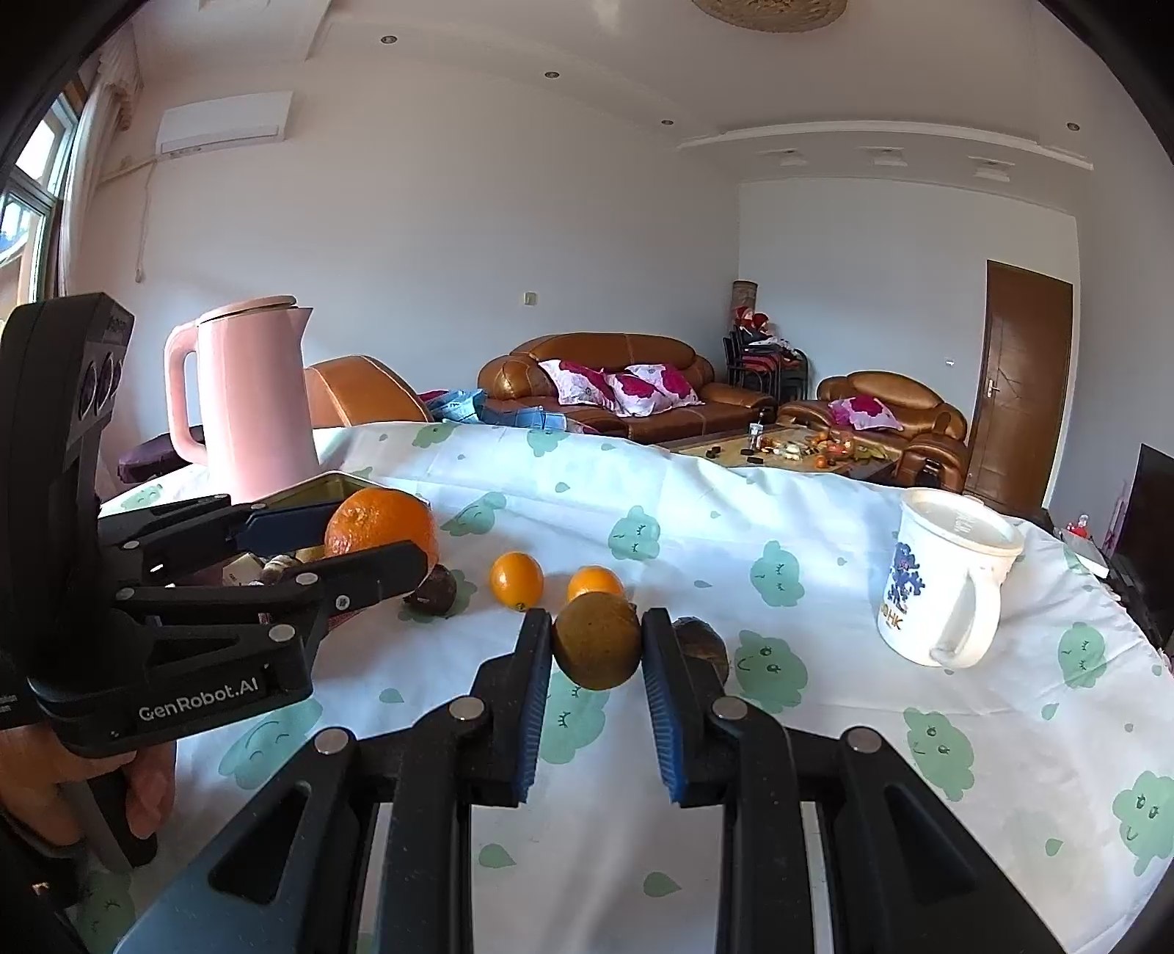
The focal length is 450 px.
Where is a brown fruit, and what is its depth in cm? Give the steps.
Location: (596, 627)
Edges: (596, 591), (596, 690)
Span in pixels = 690 - 591 = 99 px
Real span: about 2.7 cm
Distance from the camera = focal length * real span / span in pixels = 450 * 2.7 / 99 = 12.3 cm
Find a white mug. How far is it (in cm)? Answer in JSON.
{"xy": [955, 555], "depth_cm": 19.6}
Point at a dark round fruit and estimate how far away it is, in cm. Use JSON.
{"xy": [434, 597], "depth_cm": 27.0}
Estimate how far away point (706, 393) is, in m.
3.422
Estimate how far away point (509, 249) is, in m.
2.600
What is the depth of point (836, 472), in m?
1.684
